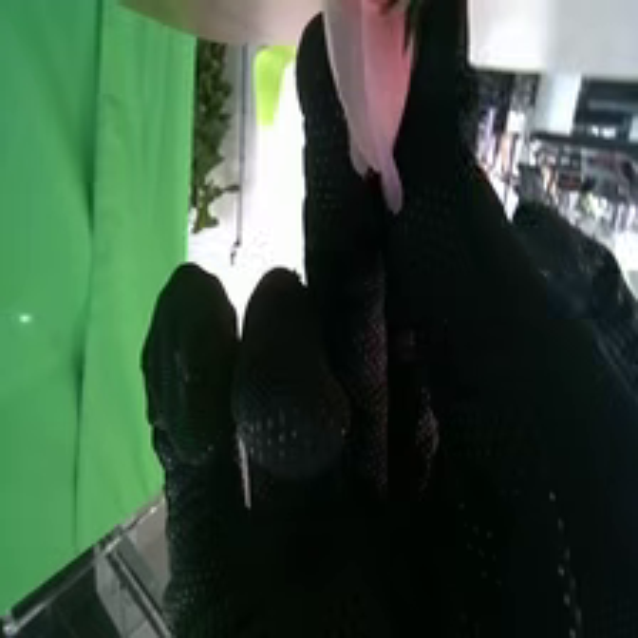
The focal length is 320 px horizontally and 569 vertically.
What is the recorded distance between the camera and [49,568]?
1055 millimetres

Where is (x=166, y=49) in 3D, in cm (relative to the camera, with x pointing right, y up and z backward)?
(-54.9, 53.1, -112.9)

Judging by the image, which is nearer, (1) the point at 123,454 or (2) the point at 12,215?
(2) the point at 12,215

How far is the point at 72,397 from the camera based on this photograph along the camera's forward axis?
1036mm

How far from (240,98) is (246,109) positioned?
75 mm

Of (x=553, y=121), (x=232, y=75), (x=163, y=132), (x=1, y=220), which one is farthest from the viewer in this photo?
(x=232, y=75)

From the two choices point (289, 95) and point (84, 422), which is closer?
point (84, 422)

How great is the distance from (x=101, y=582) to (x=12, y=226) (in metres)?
2.115

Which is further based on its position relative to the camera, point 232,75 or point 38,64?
point 232,75

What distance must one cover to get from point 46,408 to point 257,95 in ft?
6.486

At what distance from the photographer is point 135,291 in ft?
3.774

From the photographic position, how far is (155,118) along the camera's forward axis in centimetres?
113.2

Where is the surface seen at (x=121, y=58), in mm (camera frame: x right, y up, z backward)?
(-637, 461, -1011)

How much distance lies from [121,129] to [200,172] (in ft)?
5.513

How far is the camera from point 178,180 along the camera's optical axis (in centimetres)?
123.0

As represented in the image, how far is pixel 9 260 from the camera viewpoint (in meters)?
0.859

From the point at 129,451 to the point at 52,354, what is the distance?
35.3 cm

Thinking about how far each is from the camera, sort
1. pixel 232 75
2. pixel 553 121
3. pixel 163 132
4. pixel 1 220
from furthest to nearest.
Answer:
pixel 232 75, pixel 553 121, pixel 163 132, pixel 1 220

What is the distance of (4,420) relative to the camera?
89.8cm

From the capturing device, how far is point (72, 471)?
1069 mm

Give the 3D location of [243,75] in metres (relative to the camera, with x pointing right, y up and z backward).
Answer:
(-0.619, 1.072, -2.531)

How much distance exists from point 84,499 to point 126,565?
4.875 feet

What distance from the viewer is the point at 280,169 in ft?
9.323
